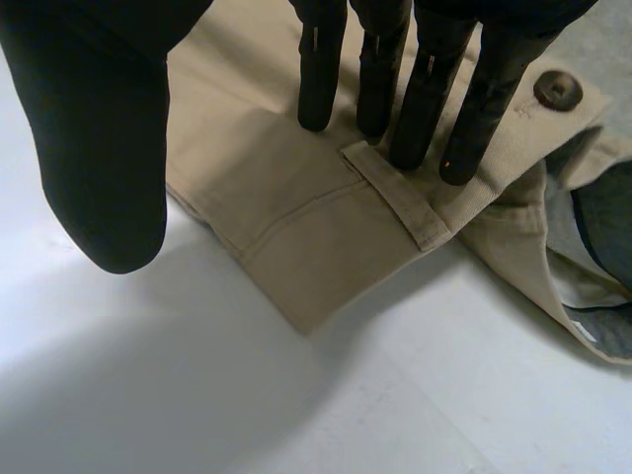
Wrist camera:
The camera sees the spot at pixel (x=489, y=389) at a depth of 0.291 m.
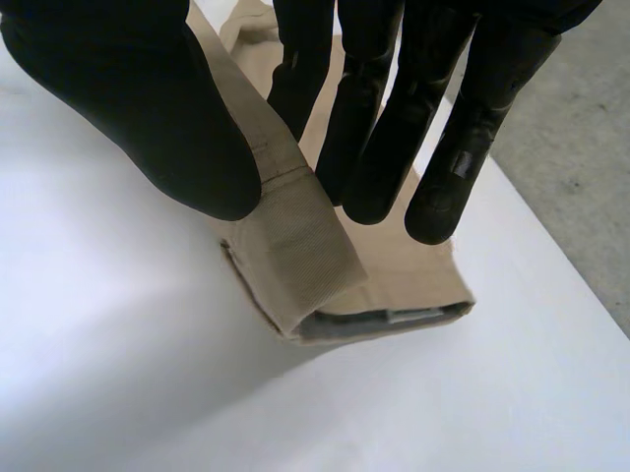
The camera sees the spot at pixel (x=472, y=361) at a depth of 0.472 m.
